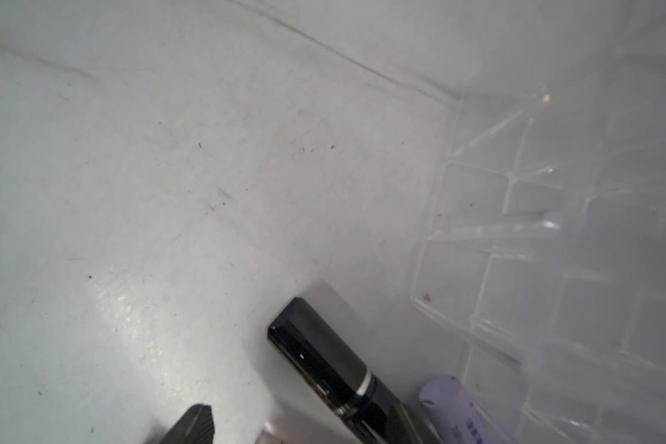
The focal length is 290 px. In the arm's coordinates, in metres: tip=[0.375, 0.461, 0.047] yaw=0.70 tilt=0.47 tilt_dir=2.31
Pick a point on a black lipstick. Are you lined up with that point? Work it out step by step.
Black lipstick: at (349, 388)
Going straight down, the gripper lands at: (301, 384)
Offset right in the image ≈ 0.018 m
Offset up in the image ≈ 0.006 m
Image right, in the arm's axes = (cos(yaw), sin(yaw)) = (cos(0.70), sin(0.70)) = (0.765, 0.644)
Image up, in the arm's axes = (-sin(yaw), cos(yaw)) = (-0.644, 0.765)
Move = offset right * image right + offset up * image up = 0.018 * (0.765, 0.644) + 0.006 * (-0.644, 0.765) = (0.010, 0.016) m
Goal = tip + move = (0.375, 0.461) + (0.010, 0.016) = (0.385, 0.477) m
Length of the move = sqrt(0.010^2 + 0.016^2) = 0.019 m
Lined up (within 0.02 m)? 0.019 < 0.02, so yes
